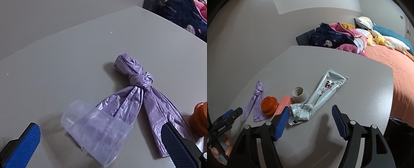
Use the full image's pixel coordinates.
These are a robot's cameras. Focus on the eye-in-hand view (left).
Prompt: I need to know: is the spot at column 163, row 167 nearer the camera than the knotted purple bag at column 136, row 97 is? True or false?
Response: true

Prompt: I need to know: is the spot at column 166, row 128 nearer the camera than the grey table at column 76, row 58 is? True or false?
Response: true

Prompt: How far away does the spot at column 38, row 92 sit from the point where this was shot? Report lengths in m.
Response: approx. 0.173 m

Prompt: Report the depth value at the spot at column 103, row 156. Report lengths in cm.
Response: approx. 13.2 cm

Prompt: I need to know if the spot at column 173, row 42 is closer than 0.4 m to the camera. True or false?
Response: true

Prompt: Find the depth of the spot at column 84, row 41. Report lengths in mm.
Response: approx. 253 mm

